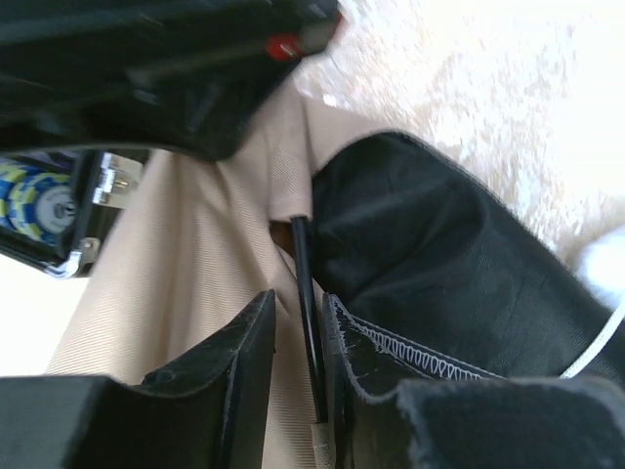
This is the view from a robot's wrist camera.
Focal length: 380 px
Prompt: Can you tell if the spot at (312, 280) is closer to the camera than the spot at (85, 67)?
Response: no

Prompt: which of the spot at (177, 81) and the pole at (305, 263) does the camera see from farther away
Response: the pole at (305, 263)

Prompt: How far do you reckon the pole at (305, 263) is from the spot at (487, 227)?
Response: 2.9 inches

